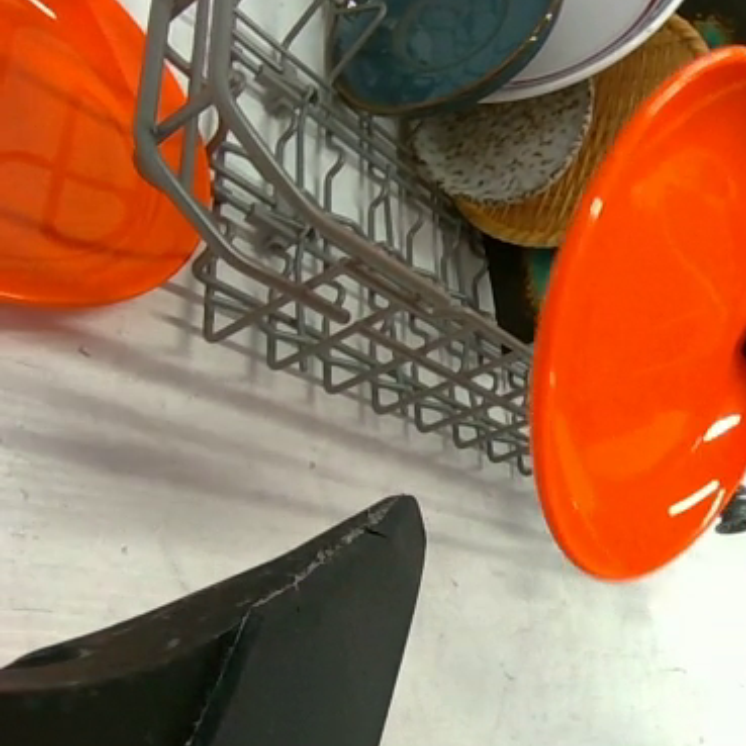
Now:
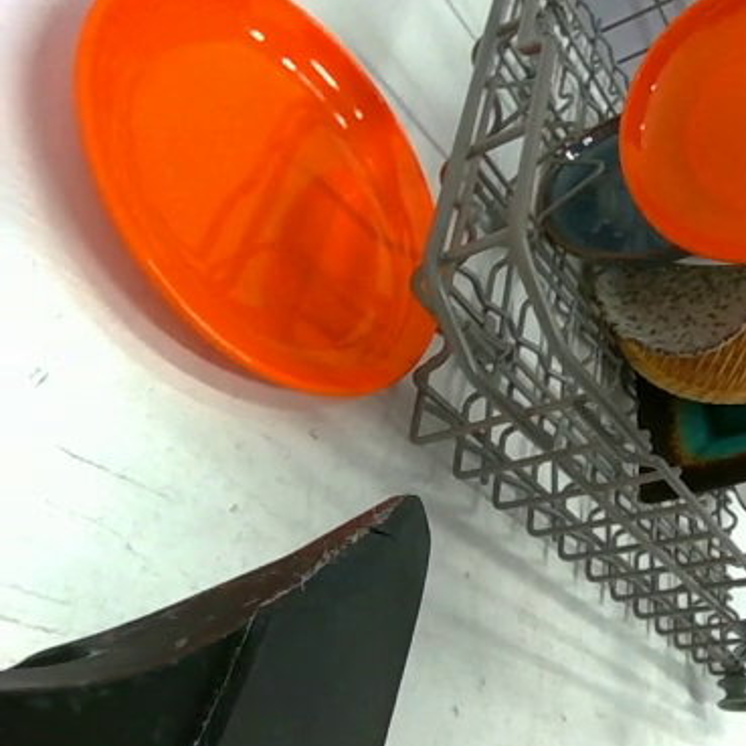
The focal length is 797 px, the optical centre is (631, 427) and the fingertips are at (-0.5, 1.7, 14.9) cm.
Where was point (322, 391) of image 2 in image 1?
[77, 302]
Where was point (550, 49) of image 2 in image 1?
out of view
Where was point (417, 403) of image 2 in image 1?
[206, 299]
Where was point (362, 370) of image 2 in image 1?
[122, 273]
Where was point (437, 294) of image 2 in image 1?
[160, 173]
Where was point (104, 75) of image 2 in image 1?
out of view
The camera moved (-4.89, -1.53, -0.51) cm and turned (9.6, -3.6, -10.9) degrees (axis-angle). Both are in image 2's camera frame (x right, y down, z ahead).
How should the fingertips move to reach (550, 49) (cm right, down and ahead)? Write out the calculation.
Match in image 1: out of view, so can't triangulate
Depth ≈ 29.9 cm
Right of the camera = (x - centre x) * depth / focal length = (550 - 631) * 29.9 / 797 = -3.0 cm
Down from the camera = (y - centre y) * depth / focal length = (49 - 427) * 29.9 / 797 = -14.2 cm
Offset = (right, down, depth) - fingertips = (-3.0, -14.2, 29.9) - (-0.5, 1.7, 14.9) = (-2.5, -15.9, 15.0) cm
Between the fingers? no
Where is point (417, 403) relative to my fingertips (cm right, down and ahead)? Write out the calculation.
Match in image 1: (206, 299)
Lens distortion: small
Corrected for the turn = (206, 299) rotated by (-9.6, 3.6, 10.9) degrees = (293, 365)
Parallax in x = 293 - 417 = -124 px
Pixels from centre = 293 - 631 = -338 px
Depth = (focal length * move right - pixels from centre * move ahead) / parallax = (797 * (-4.89) - (-338) * (-0.51)) / (-124) = (-3897.33 - 172.38) / (-124) = -4069.71 / (-124) = 32.8 cm
Right of the camera = (x - centre x) * depth / focal length = (417 - 631) * 32.8 / 797 = -8.8 cm
Down from the camera = (y - centre y) * depth / focal length = (403 - 427) * 32.8 / 797 = -1.0 cm
Offset = (right, down, depth) - fingertips = (-8.8, -1.0, 32.8) - (-0.5, 1.7, 14.9) = (-8.3, -2.7, 17.9) cm
Between the fingers? no
